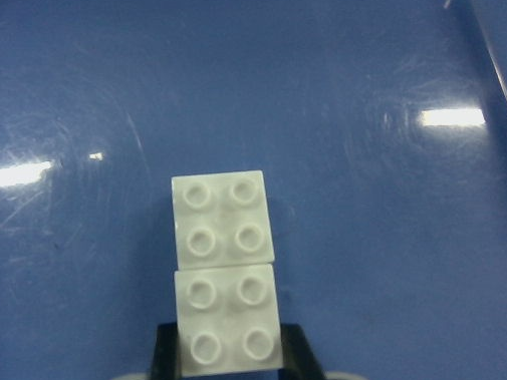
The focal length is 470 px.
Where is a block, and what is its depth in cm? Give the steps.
Position in the image: (220, 211)
Edges: (175, 223), (268, 216)
Span in the image = √((268 − 175)² + (223 − 216)²) = 93 px
Real span ≈ 3.2 cm
Depth = focal length × real span / span in the image = 470 × 3.2 / 93 = 16.2 cm
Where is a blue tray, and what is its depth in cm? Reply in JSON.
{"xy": [53, 80], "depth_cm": 19.3}
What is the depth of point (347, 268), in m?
0.174
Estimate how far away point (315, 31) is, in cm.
20.4
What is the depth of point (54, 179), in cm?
18.1
